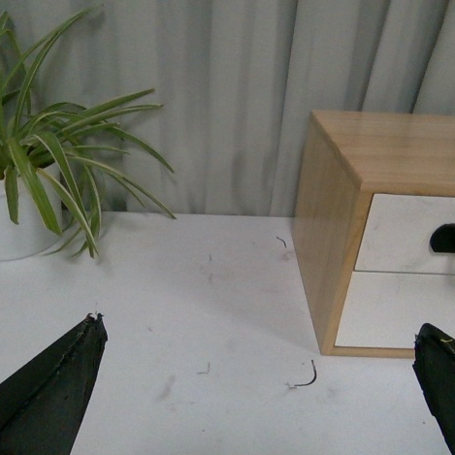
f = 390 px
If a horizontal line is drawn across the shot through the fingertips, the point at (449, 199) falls above it.
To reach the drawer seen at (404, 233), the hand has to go right.
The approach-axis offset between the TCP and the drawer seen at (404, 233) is 22.1 centimetres.
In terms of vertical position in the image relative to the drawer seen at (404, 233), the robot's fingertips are further down.
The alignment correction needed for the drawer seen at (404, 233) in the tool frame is 15.6 centimetres right and 9.8 centimetres down.
